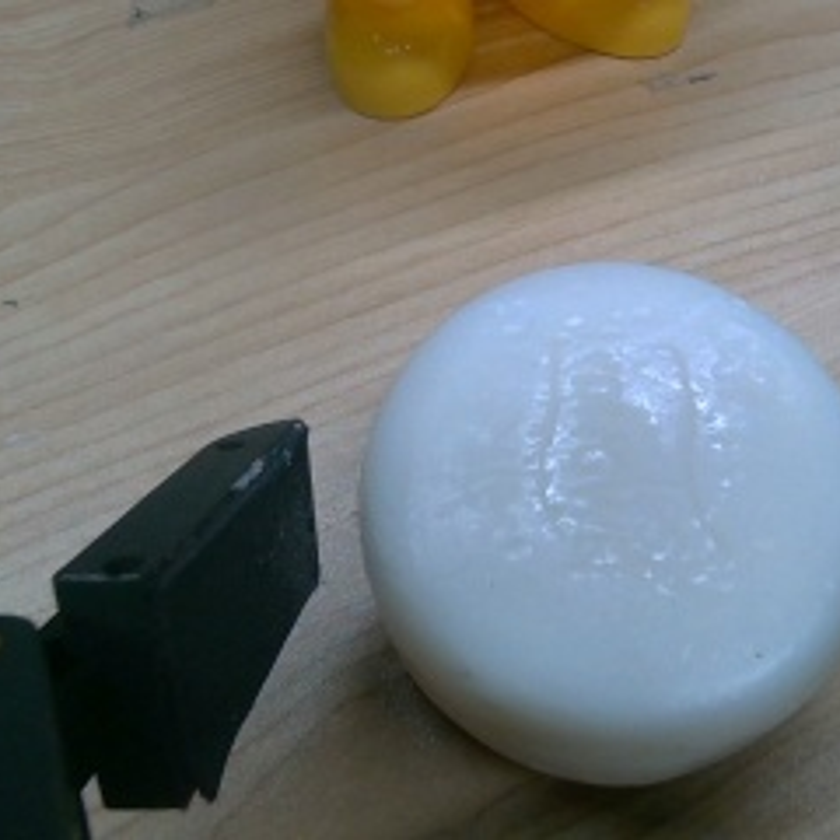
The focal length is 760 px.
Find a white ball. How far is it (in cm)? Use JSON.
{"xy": [624, 516], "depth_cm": 8.7}
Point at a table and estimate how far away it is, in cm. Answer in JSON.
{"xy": [57, 264], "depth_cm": 14.6}
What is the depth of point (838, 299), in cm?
15.0
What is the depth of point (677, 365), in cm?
9.6
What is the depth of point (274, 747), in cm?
10.6
